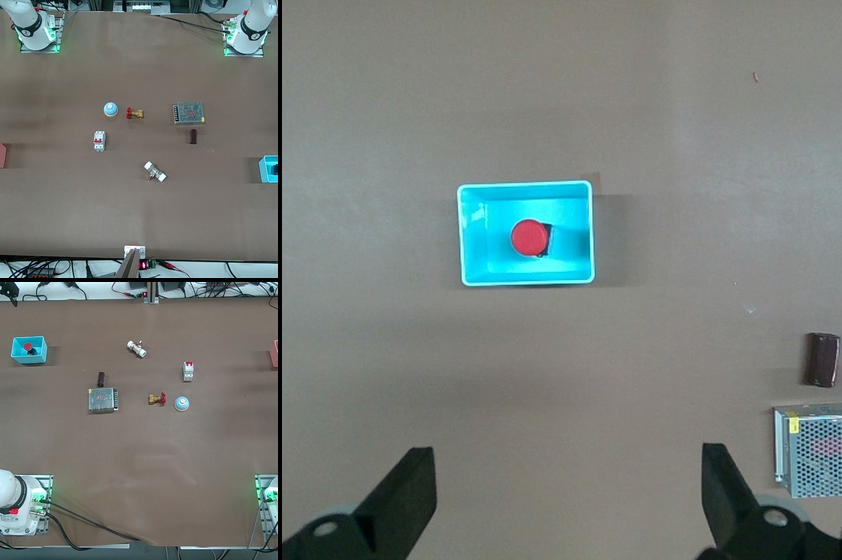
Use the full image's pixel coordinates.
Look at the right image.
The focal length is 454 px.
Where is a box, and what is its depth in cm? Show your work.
Pixel: (527, 275)
Opposite edges: (459, 235), (592, 231)
Size in the image = √((592 - 459)² + (235 - 231)²) = 133 px
Real size ≈ 15.5 cm
Distance from the camera = focal length · real size / size in the image = 454 · 15.5 / 133 = 52.9 cm
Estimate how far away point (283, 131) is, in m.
0.55
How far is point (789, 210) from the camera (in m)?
0.54
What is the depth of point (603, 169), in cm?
54.6
